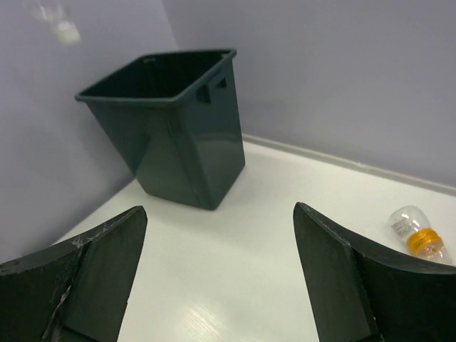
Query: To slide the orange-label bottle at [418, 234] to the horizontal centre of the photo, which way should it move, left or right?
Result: left
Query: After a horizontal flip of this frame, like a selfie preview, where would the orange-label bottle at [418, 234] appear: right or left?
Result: left
